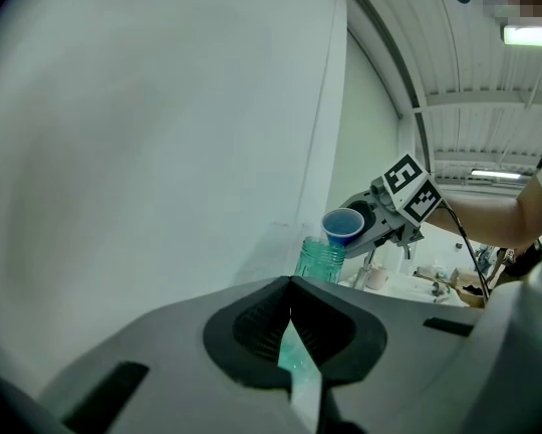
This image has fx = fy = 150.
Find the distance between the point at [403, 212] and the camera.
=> Estimated at 15.3 cm.
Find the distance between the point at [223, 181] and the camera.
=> Estimated at 22.8 cm.
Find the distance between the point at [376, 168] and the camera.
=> Estimated at 95.4 cm.
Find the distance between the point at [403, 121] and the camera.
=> Estimated at 130.8 cm.
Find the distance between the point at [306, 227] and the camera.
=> Estimated at 34.4 cm.
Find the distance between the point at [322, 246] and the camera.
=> Estimated at 19.6 cm.
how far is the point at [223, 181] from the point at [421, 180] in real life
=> Straight line: 27.5 cm.
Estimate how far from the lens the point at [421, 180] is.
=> Its depth is about 13.0 cm.
